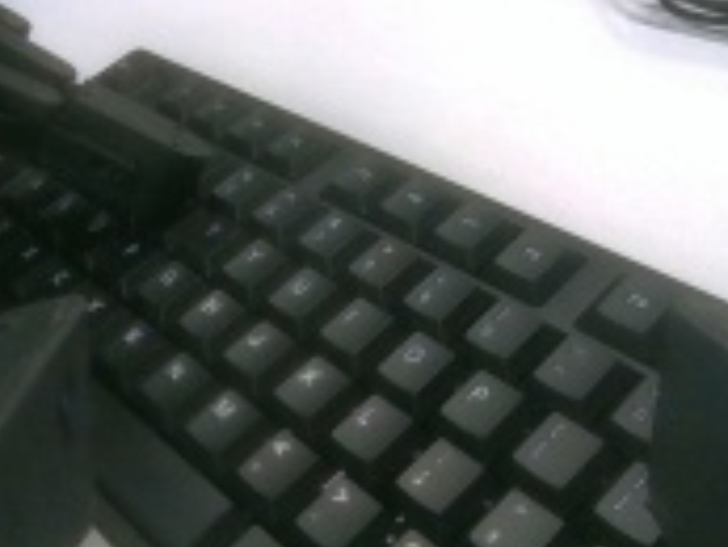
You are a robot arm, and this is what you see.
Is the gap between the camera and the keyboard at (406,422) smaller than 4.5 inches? no
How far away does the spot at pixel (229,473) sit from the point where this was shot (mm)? 197 millimetres
